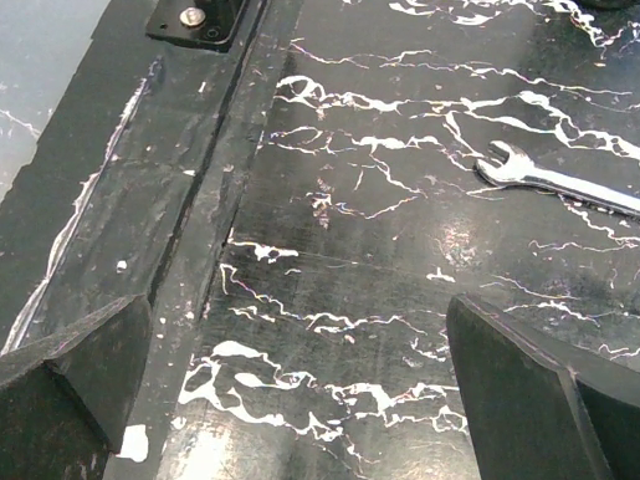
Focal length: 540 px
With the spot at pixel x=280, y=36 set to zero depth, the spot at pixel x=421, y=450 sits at -14.5 centimetres.
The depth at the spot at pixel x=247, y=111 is 39.2 centimetres.
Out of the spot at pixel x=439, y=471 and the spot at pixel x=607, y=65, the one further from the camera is the spot at pixel x=607, y=65.
